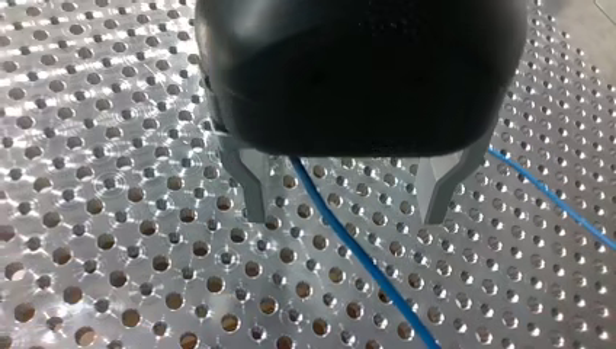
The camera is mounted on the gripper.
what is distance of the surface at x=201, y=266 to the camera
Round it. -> 22 centimetres
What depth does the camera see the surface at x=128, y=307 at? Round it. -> 21 centimetres
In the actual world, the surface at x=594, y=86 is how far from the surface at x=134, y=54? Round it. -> 35 centimetres
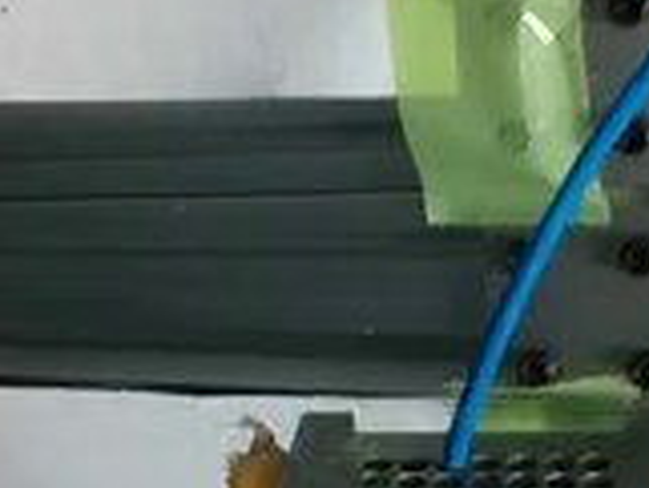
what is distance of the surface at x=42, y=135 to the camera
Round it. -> 38 centimetres
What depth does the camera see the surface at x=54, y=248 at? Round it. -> 39 centimetres
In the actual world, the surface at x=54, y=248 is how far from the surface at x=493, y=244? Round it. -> 15 centimetres
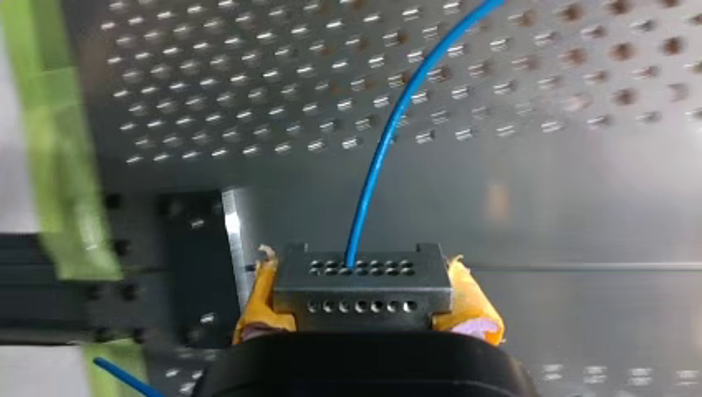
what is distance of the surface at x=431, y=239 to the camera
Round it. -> 26 centimetres
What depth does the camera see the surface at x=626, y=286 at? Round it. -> 24 centimetres
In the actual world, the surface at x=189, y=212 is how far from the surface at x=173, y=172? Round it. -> 3 centimetres
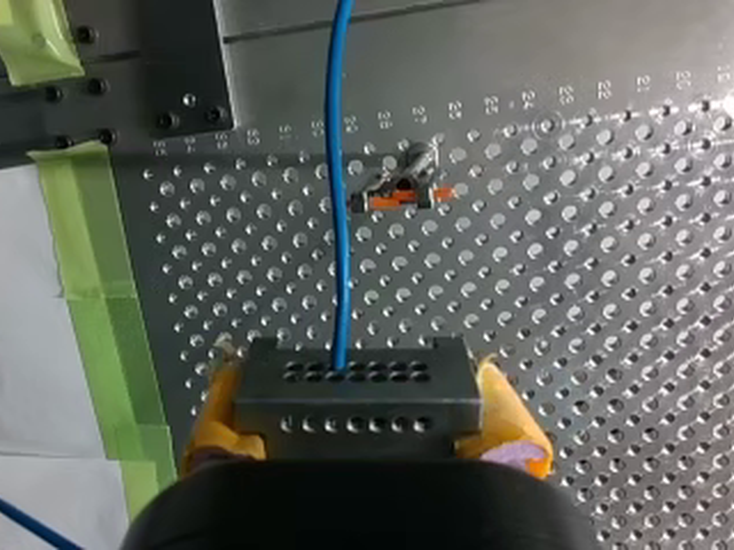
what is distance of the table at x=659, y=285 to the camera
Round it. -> 40 centimetres
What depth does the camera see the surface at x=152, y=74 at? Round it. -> 41 centimetres
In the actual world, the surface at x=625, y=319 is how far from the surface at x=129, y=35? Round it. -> 34 centimetres
